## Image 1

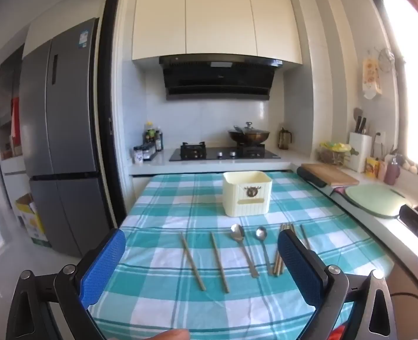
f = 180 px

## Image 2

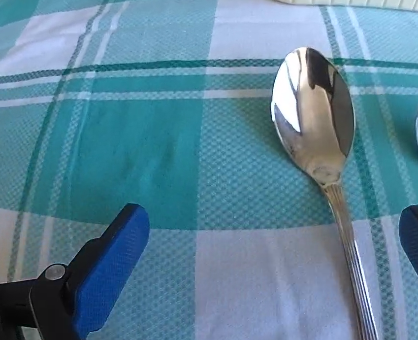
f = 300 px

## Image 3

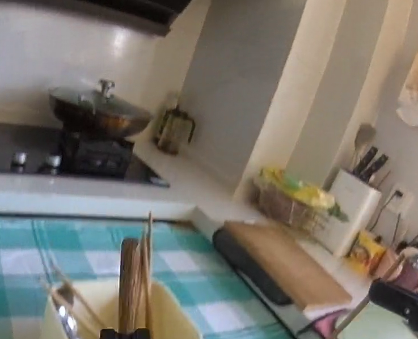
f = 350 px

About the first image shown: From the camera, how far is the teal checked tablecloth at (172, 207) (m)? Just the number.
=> 0.687
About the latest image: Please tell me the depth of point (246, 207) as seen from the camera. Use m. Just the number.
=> 1.113
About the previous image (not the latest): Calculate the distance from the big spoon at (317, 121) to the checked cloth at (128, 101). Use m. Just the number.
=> 0.103
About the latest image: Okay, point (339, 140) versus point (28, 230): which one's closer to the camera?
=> point (28, 230)
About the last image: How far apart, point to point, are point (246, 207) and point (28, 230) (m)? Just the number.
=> 0.683
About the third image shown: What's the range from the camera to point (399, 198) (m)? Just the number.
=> 1.060
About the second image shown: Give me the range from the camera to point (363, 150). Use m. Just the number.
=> 0.136
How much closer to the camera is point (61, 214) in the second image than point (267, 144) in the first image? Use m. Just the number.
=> 1.520
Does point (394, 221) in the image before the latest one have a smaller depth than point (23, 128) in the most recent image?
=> yes
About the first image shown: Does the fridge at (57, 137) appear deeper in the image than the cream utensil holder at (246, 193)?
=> yes
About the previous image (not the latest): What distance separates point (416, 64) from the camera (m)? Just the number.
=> 0.156
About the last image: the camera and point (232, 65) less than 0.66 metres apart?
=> no
